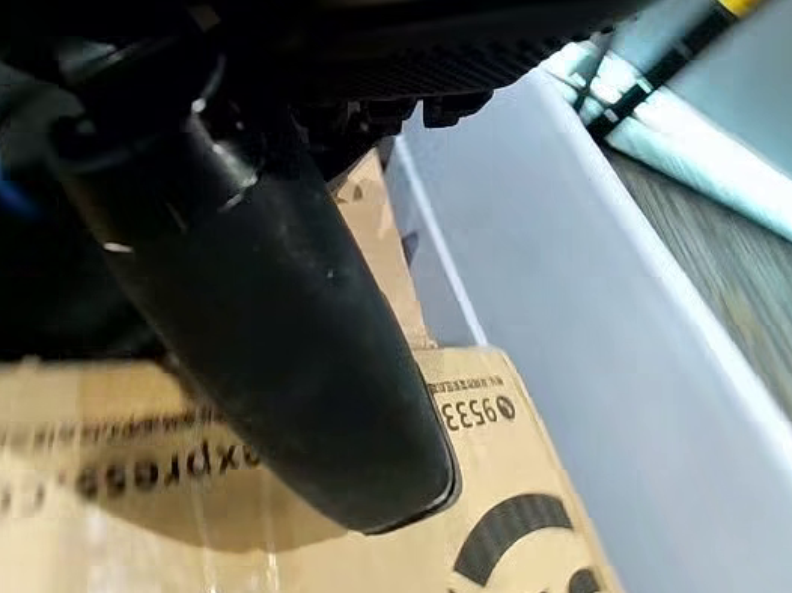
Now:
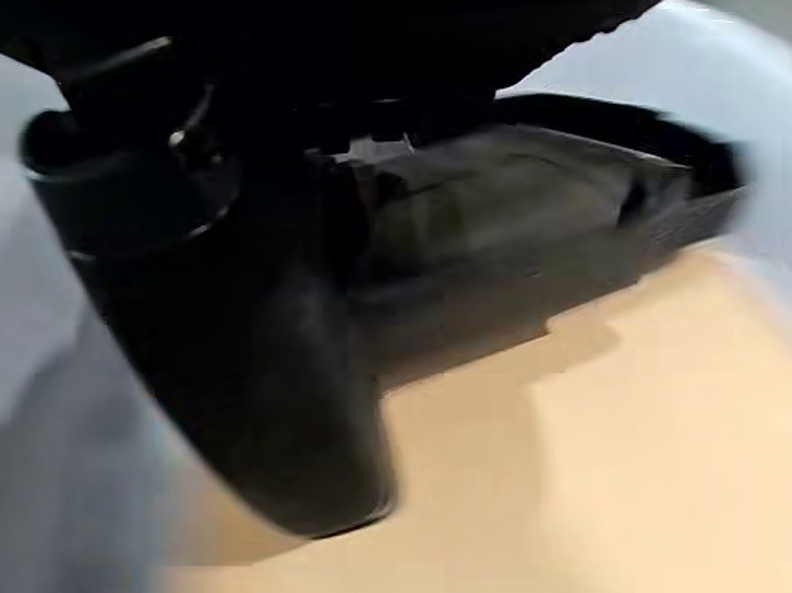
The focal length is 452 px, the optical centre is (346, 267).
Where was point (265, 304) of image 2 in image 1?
moved
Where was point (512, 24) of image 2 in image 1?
on the gripper
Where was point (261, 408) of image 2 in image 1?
on the gripper
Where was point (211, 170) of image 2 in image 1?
on the gripper
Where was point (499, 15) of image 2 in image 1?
on the gripper
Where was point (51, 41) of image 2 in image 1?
on the gripper
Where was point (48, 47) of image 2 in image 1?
on the gripper
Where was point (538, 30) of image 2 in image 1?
on the gripper
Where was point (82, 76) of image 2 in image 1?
on the gripper
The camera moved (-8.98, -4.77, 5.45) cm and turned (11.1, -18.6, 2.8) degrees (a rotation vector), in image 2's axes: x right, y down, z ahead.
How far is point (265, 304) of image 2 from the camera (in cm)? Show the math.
Match in image 1: it moved, so can't triangulate
Depth ≈ 6.3 cm
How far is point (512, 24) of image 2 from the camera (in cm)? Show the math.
Match in image 1: it moves with the camera, so can't triangulate
Depth ≈ 5.6 cm
